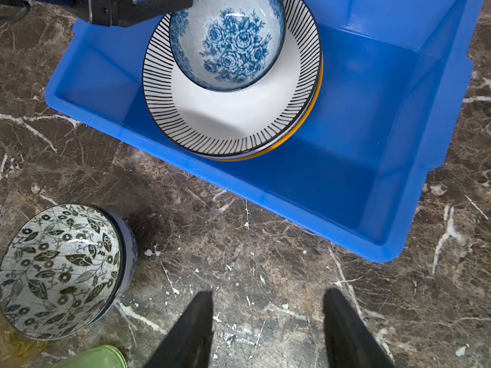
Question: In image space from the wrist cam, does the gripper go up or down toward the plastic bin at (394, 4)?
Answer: Head up to aim at the plastic bin.

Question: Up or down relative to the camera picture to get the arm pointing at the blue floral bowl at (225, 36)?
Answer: It has to go up to point at the blue floral bowl.

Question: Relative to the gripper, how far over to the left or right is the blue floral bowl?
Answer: My estimate is 44 mm to the left.

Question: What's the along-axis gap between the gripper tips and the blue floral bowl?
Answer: That'd be 246 mm.

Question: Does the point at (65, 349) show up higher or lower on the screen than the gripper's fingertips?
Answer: In the photo, the point at (65, 349) appears lower than the gripper's fingertips.

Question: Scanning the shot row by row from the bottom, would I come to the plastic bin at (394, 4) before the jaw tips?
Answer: No.

